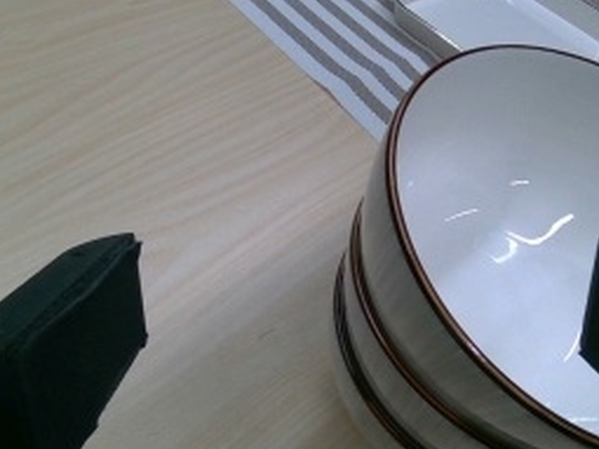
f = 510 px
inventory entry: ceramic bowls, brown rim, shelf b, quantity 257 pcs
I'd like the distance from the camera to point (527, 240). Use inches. approx. 6.8 inches
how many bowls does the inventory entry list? the entry lists 257 pcs.
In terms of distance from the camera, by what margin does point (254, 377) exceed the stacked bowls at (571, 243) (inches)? approx. 1.8 inches
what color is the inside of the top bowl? white, maybe slightly bluish
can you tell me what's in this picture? a stack of bowls with dark brown rims sits on a light wood-look surface, with a striped cloth and part of a tray behind it and black gripper fingers at the edges.
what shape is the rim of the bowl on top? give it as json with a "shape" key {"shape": "round"}
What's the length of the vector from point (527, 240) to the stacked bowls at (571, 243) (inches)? approx. 0.6 inches
